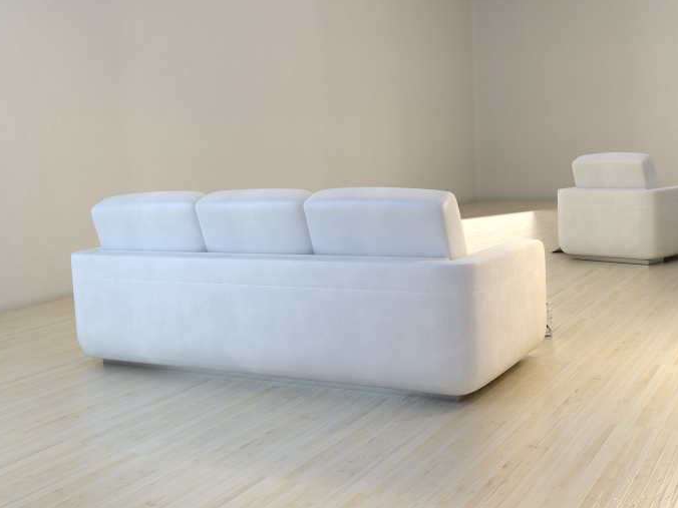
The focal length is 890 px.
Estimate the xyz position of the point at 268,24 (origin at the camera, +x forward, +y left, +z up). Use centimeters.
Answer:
(893, 71, 232)

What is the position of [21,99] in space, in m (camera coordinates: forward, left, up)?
(6.23, 2.24, 1.09)

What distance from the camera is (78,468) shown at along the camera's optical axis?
3.01m

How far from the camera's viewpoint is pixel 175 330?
13.4ft

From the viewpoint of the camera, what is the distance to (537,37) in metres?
13.5

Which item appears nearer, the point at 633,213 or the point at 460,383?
the point at 460,383

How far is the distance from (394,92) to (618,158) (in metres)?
5.07

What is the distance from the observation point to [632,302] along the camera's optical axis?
5.40m

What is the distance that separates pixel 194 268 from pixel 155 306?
0.99ft

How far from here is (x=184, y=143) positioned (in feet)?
25.6

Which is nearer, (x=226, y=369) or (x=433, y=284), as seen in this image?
(x=433, y=284)

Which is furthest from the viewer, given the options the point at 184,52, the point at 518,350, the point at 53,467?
the point at 184,52

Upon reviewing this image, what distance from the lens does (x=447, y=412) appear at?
135 inches

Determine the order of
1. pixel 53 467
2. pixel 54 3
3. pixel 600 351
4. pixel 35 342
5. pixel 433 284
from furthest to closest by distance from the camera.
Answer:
1. pixel 54 3
2. pixel 35 342
3. pixel 600 351
4. pixel 433 284
5. pixel 53 467

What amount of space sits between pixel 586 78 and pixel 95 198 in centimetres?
867

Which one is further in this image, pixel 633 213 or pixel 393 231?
pixel 633 213

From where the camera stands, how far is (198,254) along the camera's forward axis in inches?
161

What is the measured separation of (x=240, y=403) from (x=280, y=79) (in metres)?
5.98

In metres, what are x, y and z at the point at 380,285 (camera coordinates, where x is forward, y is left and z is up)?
(3.53, -0.16, -0.12)

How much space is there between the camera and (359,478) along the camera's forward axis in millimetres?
2805

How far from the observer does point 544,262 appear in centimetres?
410

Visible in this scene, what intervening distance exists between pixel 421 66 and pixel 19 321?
786 cm

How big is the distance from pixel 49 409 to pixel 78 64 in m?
3.72
